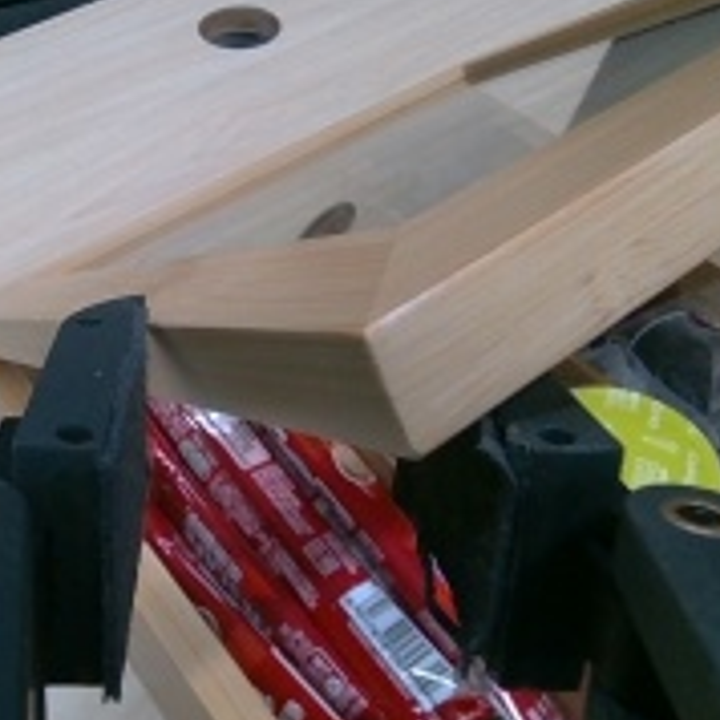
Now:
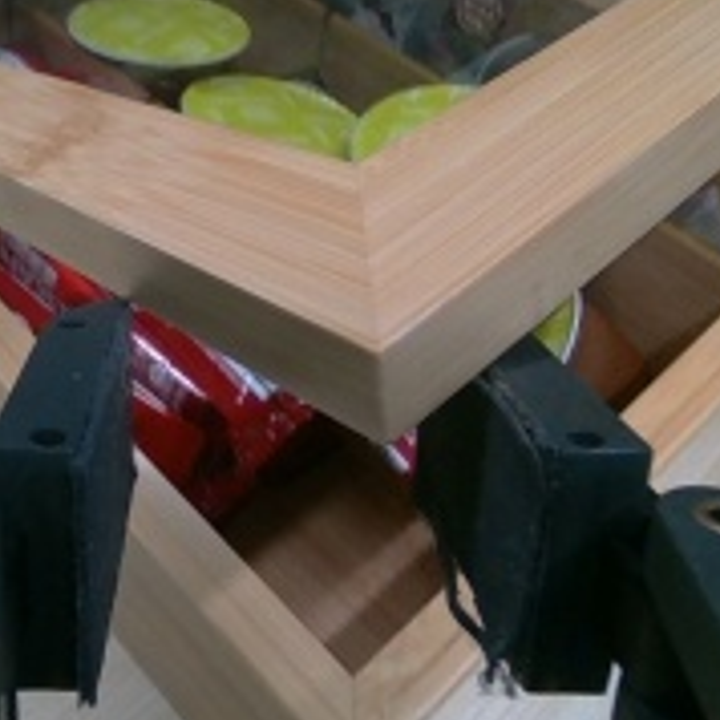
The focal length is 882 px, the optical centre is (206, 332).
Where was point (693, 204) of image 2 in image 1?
out of view
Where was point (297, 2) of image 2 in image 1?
hidden
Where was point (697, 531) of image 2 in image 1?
on the gripper
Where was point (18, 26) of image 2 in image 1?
hidden
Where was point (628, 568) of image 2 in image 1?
on the gripper
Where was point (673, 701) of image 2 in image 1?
on the gripper
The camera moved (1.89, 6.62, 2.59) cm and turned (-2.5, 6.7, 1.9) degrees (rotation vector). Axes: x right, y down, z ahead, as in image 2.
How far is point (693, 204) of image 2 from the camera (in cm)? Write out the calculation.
In image 1: out of view, so can't triangulate
Depth by eye ≈ 24.9 cm
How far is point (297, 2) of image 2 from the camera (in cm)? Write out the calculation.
In image 1: hidden, so can't triangulate
Depth by eye ≈ 27.2 cm
